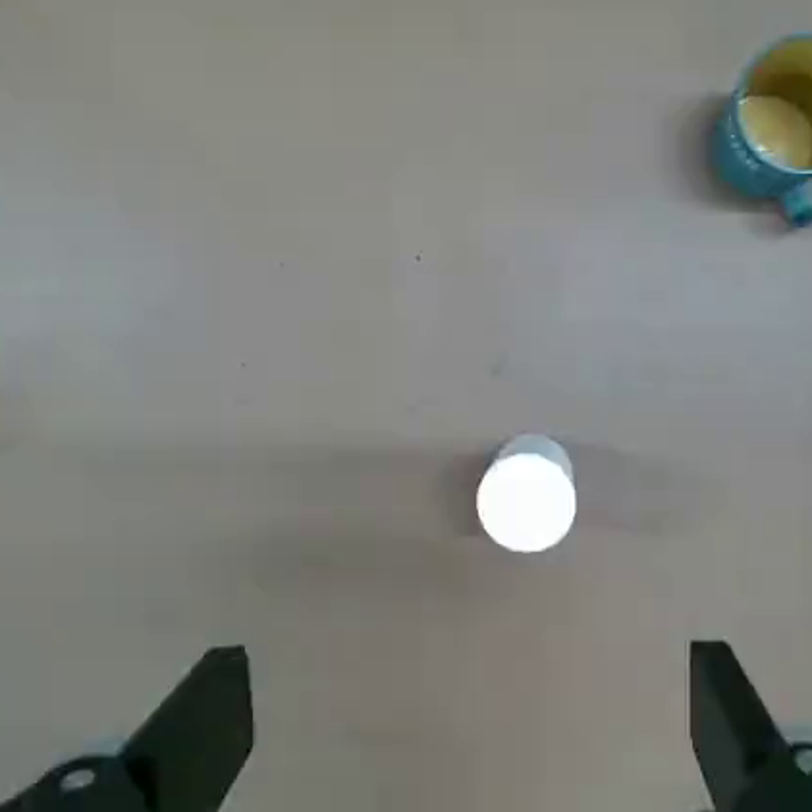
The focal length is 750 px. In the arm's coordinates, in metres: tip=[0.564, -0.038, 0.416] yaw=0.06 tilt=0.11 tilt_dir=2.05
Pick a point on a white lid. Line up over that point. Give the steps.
White lid: pixel (542, 517)
Where the gripper would land: (525, 471)
Offset right in the image ≈ 0.009 m
Offset up in the image ≈ -0.027 m
Image right, in the arm's axes = (cos(yaw), sin(yaw)) = (cos(0.06), sin(0.06)) = (0.998, 0.060)
Image up, in the arm's axes = (-sin(yaw), cos(yaw)) = (-0.060, 0.998)
Move = offset right × image right + offset up × image up = 0.009 × (0.998, 0.060) + (-0.027) × (-0.060, 0.998) = (0.011, -0.026) m
Target = tip + move = (0.564, -0.038) + (0.011, -0.026) = (0.575, -0.064) m
Distance to move = √(0.011² + (-0.026)²) = 0.028 m
Lined up to begin with (within 0.02 m)? 0.028 ≥ 0.02, so no
